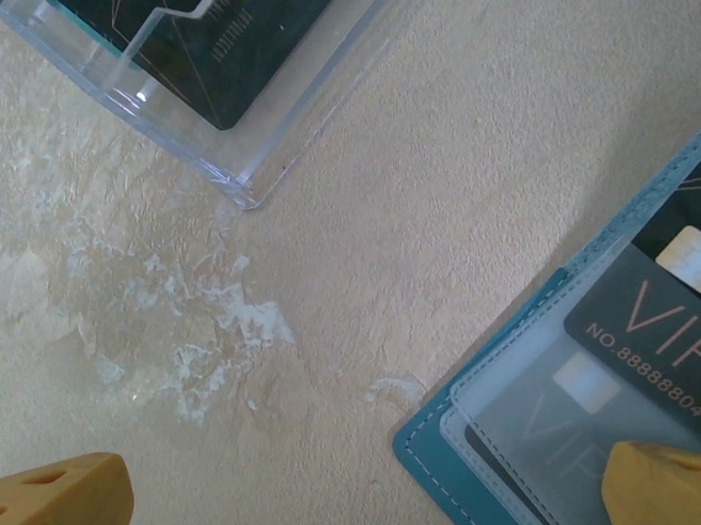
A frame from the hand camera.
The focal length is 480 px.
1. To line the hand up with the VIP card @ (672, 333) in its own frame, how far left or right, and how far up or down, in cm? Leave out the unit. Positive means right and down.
[6.2, -2.3]
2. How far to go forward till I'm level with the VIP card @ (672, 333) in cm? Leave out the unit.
1.3
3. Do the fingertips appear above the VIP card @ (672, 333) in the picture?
no
